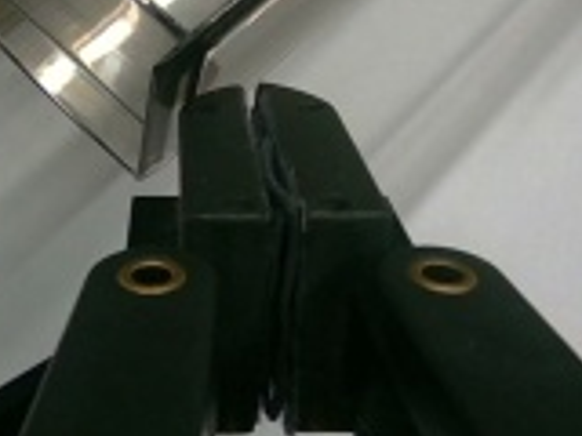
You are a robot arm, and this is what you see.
- So how far away from us is the point at x=401, y=12 in this picture?
- 176 mm
- Depth of the point at x=460, y=187 from the viewer?
- 164 mm
- I want to know how far the point at x=318, y=227 is from the camera.
- 80 mm
